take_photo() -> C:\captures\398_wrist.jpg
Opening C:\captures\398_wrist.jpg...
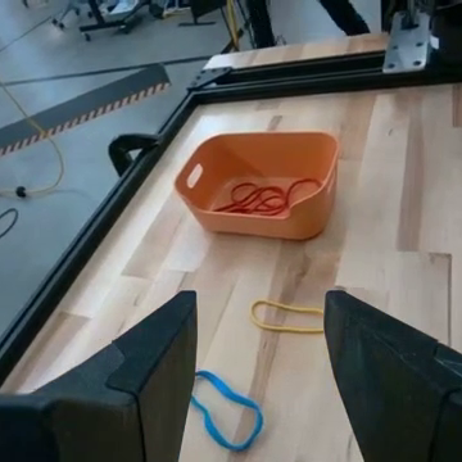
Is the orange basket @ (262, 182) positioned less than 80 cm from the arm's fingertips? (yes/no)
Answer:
yes
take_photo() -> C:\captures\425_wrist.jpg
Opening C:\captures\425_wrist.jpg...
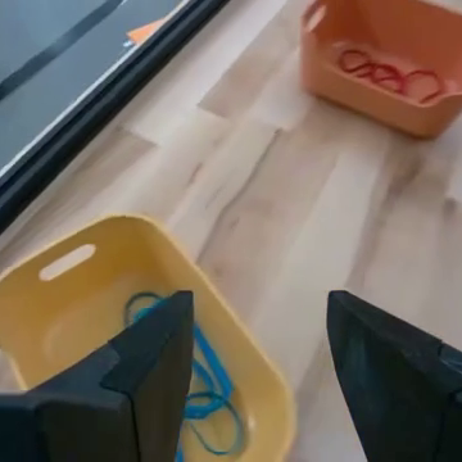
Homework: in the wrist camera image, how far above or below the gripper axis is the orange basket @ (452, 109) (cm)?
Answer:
up by 3.8 cm
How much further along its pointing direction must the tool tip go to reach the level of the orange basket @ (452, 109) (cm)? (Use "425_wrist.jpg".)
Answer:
23.5 cm
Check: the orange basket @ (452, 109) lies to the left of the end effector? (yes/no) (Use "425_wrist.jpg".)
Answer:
no
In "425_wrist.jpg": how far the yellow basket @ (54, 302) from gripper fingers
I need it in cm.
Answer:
17.9 cm
